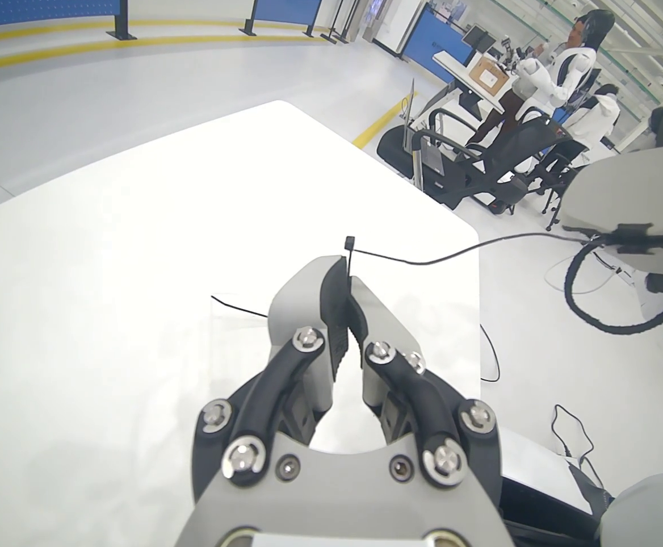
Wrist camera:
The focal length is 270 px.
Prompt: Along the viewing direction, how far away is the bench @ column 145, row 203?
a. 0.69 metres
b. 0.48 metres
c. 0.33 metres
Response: c

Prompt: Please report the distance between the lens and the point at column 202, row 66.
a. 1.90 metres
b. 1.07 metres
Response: a

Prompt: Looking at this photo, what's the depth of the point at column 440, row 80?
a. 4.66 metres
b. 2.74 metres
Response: a

